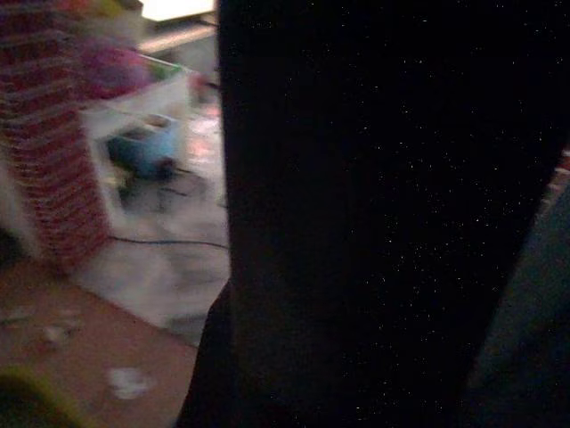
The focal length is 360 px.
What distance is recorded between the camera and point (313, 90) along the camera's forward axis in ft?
0.215

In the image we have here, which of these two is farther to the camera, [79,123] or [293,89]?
[79,123]

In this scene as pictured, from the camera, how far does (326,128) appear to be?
67mm

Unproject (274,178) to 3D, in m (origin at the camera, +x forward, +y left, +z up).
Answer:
(0.072, 0.002, 0.006)

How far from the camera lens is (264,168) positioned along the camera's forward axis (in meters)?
0.072

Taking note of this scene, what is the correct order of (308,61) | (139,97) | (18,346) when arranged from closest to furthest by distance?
(308,61), (18,346), (139,97)

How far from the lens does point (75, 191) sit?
0.891 metres

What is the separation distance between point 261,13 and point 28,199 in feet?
3.152

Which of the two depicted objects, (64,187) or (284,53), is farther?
(64,187)

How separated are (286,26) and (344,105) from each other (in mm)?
17

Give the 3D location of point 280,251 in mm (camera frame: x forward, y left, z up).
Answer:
(76, 1, -8)

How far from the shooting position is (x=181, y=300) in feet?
3.100

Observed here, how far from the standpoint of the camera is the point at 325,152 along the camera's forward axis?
0.224ft

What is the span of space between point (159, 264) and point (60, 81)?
0.516 meters

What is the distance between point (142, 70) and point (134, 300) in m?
0.625

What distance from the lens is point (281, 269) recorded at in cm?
7.7

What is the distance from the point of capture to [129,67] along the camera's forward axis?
0.977 m

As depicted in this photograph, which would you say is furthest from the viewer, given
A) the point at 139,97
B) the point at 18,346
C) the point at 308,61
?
the point at 139,97

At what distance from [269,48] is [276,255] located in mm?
40

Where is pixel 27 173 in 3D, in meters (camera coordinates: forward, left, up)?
(0.783, 0.560, 0.081)

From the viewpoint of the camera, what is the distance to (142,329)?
0.870 metres

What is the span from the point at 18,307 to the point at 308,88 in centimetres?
108.2

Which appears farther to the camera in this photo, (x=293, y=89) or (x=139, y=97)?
(x=139, y=97)
